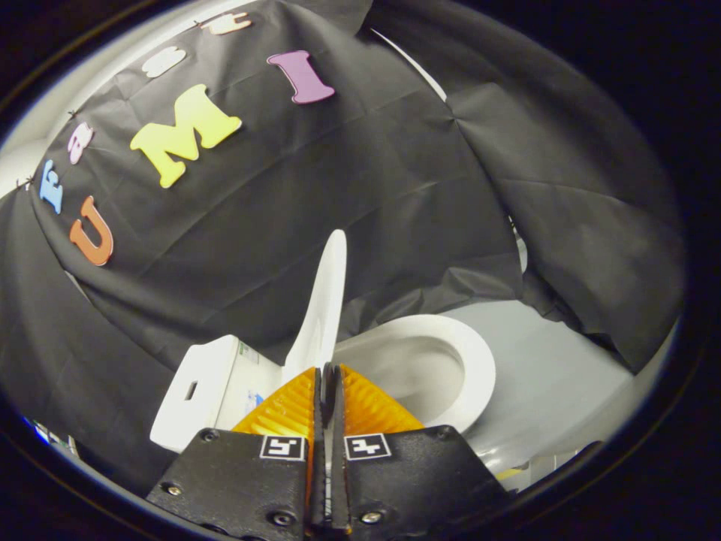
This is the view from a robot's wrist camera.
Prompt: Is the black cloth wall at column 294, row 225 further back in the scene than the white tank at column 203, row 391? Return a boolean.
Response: True

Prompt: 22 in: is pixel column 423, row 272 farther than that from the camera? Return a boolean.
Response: True

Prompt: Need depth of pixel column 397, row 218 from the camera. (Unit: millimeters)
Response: 956 mm.

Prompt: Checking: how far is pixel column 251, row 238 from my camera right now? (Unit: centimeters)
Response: 85.5 cm.

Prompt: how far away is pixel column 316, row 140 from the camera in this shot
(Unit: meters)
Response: 0.723 m.

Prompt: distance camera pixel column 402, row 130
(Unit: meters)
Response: 0.719 m.

